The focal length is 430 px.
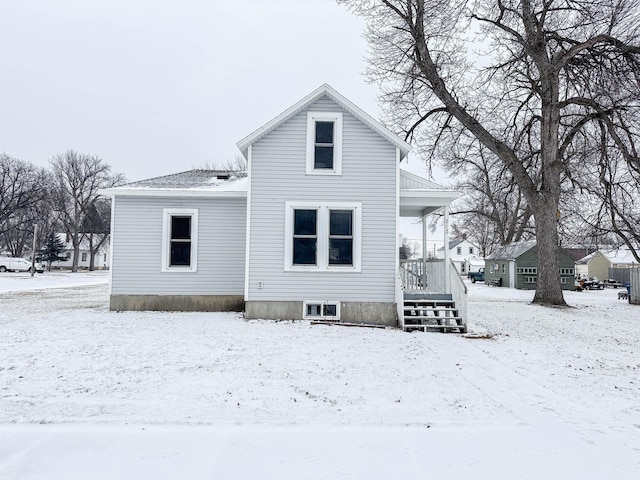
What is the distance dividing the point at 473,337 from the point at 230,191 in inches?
300

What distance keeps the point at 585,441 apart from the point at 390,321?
7.16 metres

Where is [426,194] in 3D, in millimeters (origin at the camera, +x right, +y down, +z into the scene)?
(2893, -1236, 11547)

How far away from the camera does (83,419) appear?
4.46 meters

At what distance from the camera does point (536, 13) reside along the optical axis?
56.4 ft

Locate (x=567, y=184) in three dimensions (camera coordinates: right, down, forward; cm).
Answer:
(1677, -376, 2880)

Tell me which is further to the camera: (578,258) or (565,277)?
(578,258)

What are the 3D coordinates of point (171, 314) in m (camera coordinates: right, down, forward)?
(-4.16, 2.09, 11.91)

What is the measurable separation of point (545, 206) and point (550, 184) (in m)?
0.92

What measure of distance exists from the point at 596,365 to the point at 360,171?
6.82 meters

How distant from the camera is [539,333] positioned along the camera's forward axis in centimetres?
1064

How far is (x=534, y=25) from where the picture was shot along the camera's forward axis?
1770 cm

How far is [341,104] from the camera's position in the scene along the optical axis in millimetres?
11523

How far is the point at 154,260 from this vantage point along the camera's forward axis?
1248 cm

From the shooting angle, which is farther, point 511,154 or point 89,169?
point 89,169

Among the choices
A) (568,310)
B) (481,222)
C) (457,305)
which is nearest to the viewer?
(457,305)

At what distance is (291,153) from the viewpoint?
37.4ft

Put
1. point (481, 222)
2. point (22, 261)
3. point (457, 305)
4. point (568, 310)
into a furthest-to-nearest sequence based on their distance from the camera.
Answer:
1. point (481, 222)
2. point (22, 261)
3. point (568, 310)
4. point (457, 305)

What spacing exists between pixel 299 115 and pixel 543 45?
1229 centimetres

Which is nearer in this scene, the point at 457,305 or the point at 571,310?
the point at 457,305

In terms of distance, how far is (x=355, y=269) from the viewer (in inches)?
443

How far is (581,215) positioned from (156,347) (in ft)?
82.9

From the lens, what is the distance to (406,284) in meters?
14.5
